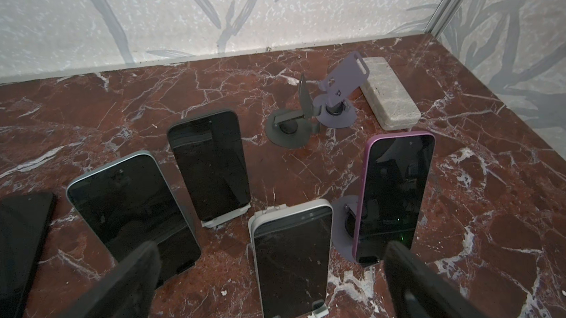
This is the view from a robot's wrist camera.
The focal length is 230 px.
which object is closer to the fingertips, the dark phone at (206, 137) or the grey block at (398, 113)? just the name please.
dark phone
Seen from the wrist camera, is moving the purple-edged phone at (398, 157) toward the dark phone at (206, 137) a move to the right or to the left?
left
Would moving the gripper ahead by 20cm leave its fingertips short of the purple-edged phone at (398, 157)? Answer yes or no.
No
